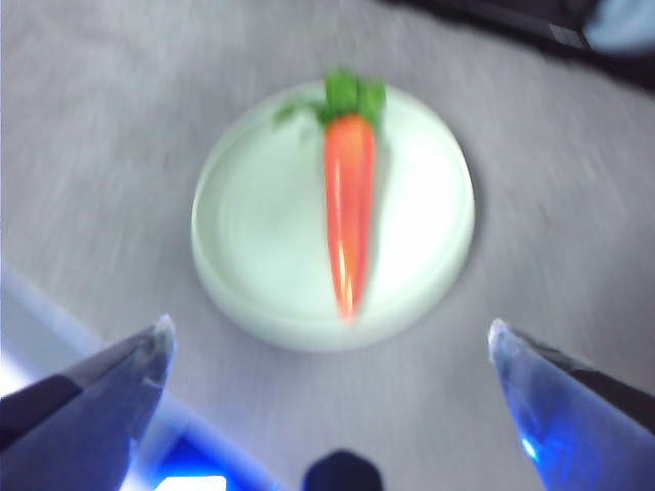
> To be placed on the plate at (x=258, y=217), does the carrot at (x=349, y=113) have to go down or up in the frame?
down
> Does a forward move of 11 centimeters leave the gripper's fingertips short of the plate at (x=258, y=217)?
yes
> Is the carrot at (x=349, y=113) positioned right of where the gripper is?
yes
